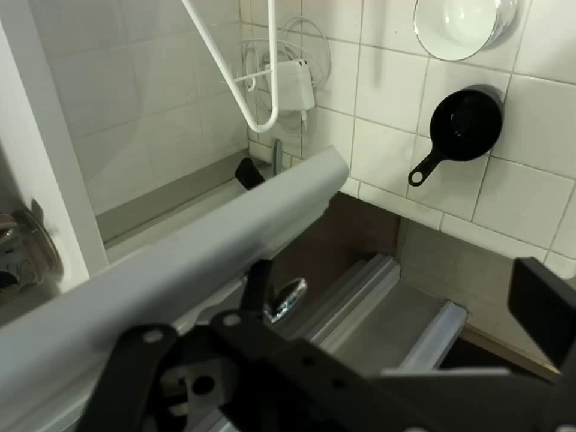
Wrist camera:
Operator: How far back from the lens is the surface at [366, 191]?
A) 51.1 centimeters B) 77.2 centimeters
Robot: B) 77.2 centimeters
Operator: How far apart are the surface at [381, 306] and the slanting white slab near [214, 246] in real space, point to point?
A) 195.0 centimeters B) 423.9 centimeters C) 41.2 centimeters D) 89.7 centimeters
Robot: A) 195.0 centimeters
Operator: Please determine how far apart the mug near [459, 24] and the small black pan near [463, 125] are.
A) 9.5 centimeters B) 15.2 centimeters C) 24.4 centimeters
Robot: B) 15.2 centimeters
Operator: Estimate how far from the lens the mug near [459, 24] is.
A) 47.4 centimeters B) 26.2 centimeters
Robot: A) 47.4 centimeters
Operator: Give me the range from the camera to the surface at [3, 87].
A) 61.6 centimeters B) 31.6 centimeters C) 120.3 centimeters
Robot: B) 31.6 centimeters
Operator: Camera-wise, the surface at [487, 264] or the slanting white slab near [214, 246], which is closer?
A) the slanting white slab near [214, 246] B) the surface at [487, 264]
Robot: A) the slanting white slab near [214, 246]
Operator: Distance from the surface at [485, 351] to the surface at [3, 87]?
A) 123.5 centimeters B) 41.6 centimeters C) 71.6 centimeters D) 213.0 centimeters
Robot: D) 213.0 centimeters
